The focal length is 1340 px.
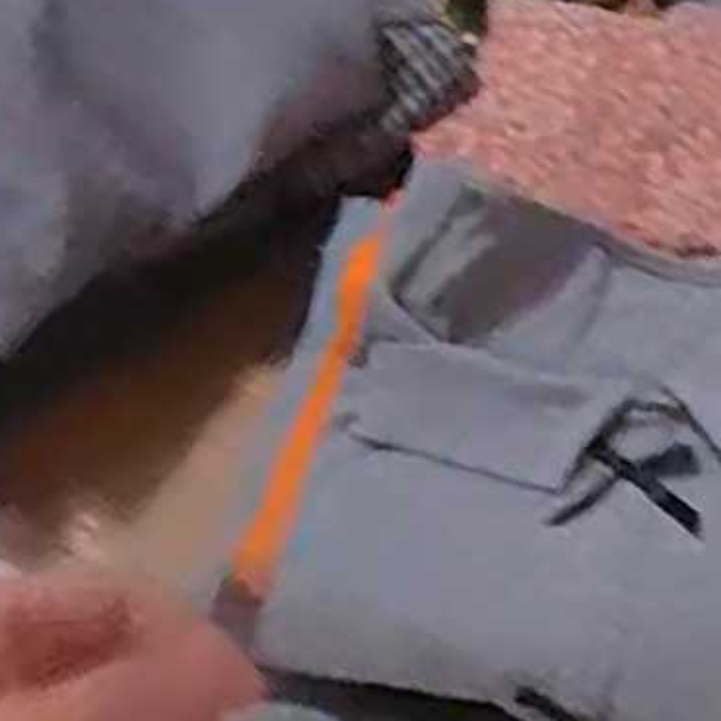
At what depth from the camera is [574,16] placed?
2.261 feet

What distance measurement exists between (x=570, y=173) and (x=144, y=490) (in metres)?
0.254

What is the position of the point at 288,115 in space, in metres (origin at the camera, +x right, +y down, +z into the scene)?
(-0.034, -0.115, 0.633)

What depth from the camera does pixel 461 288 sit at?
1.745 ft

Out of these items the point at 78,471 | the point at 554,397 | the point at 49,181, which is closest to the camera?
the point at 554,397

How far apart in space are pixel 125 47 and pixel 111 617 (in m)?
0.300

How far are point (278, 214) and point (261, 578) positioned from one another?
0.658 ft

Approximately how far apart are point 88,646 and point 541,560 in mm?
181

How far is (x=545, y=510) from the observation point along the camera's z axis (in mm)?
502

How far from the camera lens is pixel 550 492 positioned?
1.655 feet

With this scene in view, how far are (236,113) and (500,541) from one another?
24.0cm

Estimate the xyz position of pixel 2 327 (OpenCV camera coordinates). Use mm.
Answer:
(-150, -15, 588)

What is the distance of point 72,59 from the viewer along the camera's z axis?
0.589m

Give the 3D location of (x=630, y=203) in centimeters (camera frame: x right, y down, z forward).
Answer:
(13.1, -7.6, 64.1)

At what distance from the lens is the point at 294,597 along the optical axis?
50.7 cm

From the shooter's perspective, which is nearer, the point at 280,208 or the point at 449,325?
the point at 449,325

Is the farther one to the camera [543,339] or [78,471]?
[78,471]

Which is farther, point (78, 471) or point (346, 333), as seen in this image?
point (78, 471)

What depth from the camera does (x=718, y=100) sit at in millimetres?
647

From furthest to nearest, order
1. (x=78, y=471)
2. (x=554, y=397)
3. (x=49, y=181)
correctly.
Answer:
1. (x=78, y=471)
2. (x=49, y=181)
3. (x=554, y=397)

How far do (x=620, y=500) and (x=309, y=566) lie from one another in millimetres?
117

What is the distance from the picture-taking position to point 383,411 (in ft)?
1.746

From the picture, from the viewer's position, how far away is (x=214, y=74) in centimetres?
61.2
